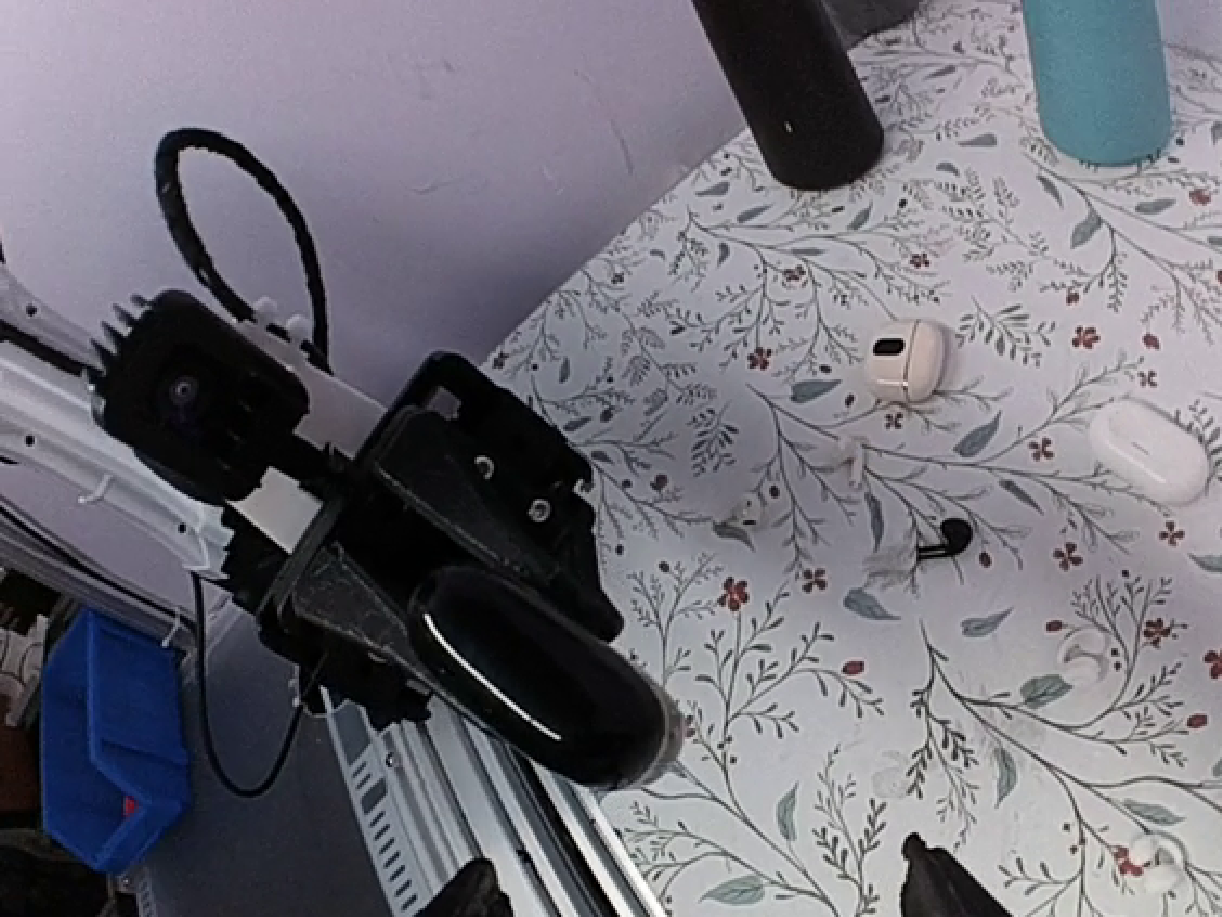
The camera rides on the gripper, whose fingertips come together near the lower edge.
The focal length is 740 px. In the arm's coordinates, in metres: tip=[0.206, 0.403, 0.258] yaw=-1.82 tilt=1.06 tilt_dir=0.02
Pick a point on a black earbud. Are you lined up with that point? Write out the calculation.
Black earbud: at (956, 530)
Going straight down, the gripper lands at: (953, 898)
Error right in the picture ≈ 0.029 m
Error up in the picture ≈ 0.175 m
Picture right, in the arm's axes = (cos(yaw), sin(yaw)) = (cos(-1.82), sin(-1.82)) = (-0.247, -0.969)
Picture up, in the arm's axes = (-sin(yaw), cos(yaw)) = (0.969, -0.247)
Move = error right × picture right + error up × picture up = 0.029 × (-0.247, -0.969) + 0.175 × (0.969, -0.247) = (0.162, -0.071) m
New position = tip + move = (0.206, 0.403) + (0.162, -0.071) = (0.368, 0.332) m
Length of the move = √(0.162² + (-0.071)²) = 0.177 m
Lined up (within 0.02 m)? 0.177 ≥ 0.02, so no
